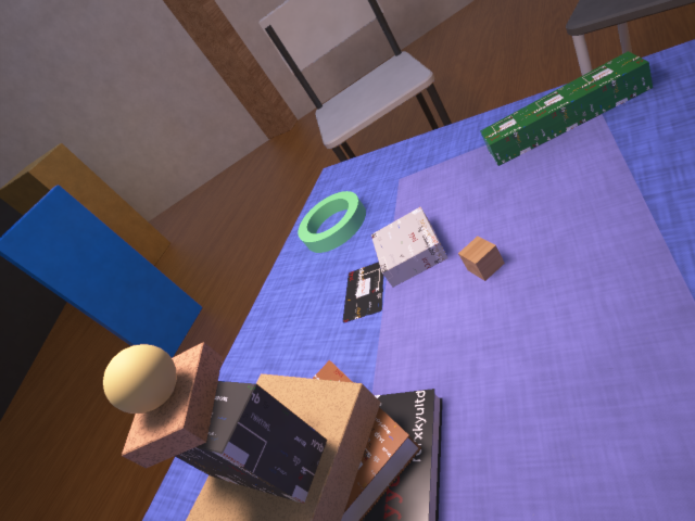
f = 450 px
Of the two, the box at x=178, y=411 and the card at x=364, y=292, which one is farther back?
The card.

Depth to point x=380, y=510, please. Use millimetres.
341 mm.

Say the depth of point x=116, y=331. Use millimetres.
1870 mm.

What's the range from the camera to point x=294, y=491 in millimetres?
308 mm.

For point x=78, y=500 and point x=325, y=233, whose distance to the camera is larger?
Point x=78, y=500.

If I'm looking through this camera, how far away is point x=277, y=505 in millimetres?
325 mm.

